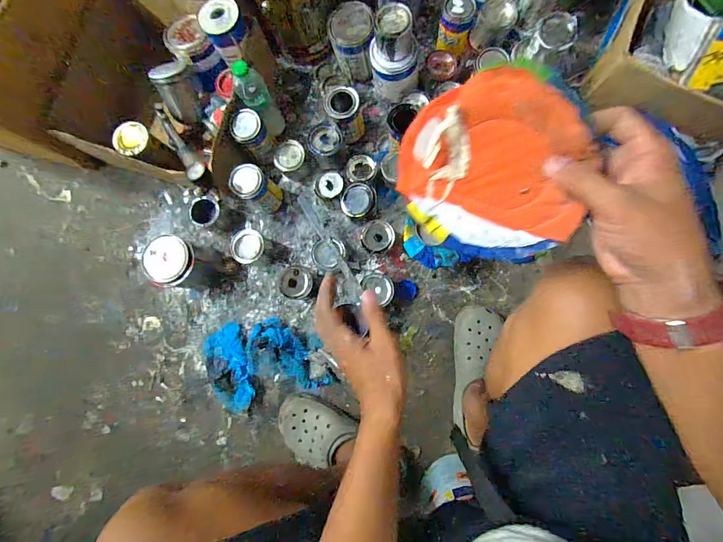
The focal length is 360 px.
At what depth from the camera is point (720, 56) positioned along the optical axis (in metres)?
0.549

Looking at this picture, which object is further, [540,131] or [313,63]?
[313,63]

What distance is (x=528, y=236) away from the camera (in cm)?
31.4

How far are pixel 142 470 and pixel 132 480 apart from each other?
2.6 centimetres

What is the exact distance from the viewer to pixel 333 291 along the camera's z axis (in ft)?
2.647

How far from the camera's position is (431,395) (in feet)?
2.556

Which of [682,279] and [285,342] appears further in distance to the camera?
[285,342]

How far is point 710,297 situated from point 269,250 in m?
0.755

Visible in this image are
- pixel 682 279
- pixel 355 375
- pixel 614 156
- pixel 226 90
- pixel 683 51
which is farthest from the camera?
pixel 226 90

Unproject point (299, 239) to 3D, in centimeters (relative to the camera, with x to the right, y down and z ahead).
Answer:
(-14.2, -7.5, 83.5)

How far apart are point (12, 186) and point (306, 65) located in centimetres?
83.6

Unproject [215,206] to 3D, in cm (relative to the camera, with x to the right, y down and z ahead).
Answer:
(-32.0, -14.3, 79.3)

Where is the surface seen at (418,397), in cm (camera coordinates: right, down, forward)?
(12.4, 27.1, 77.7)

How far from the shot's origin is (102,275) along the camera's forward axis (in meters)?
0.881

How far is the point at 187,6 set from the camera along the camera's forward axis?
814 mm

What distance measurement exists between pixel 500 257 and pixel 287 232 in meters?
0.605

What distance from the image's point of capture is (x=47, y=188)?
882 mm

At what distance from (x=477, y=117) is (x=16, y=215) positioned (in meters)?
1.231

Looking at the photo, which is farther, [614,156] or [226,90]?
[226,90]

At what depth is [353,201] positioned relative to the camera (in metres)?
0.724

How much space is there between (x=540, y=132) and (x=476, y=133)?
0.051 m

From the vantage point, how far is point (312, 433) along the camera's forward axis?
738mm

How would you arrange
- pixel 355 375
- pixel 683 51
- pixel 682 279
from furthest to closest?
pixel 683 51 → pixel 355 375 → pixel 682 279
